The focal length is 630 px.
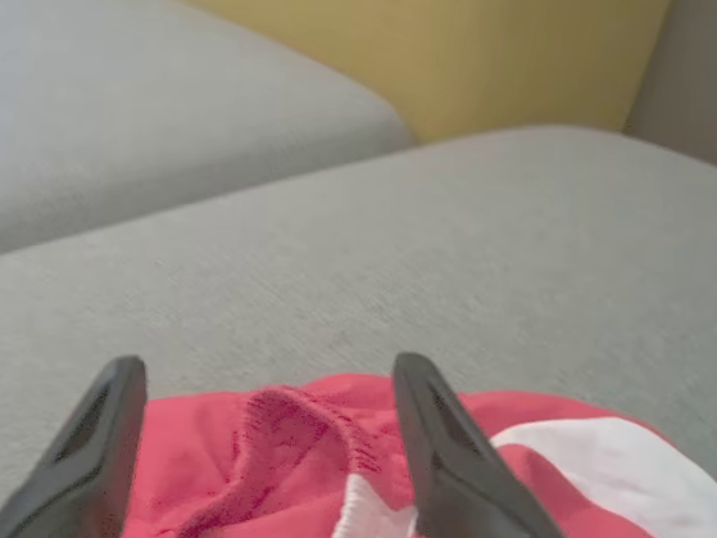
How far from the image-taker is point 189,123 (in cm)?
60.2

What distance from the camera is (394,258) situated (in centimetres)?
36.7

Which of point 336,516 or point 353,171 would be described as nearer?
point 336,516

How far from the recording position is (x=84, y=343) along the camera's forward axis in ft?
0.904

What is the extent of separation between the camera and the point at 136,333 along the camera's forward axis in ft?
0.936

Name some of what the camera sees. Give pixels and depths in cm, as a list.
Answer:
- shorts (243,503): 18.7 cm

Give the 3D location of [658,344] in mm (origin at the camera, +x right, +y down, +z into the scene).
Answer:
(148, 38, 331)

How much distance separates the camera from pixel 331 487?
0.195 metres

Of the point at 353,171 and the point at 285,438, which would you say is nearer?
the point at 285,438

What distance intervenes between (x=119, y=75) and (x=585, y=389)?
581mm

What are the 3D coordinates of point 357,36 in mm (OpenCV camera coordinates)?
(-4, -298, 843)

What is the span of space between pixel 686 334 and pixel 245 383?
0.752 ft

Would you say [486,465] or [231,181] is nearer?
[486,465]

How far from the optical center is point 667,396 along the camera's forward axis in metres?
0.298

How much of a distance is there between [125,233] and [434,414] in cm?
33.3

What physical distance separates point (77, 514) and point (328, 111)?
2.127 feet

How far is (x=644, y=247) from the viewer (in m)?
0.420

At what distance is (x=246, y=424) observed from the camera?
0.670 feet
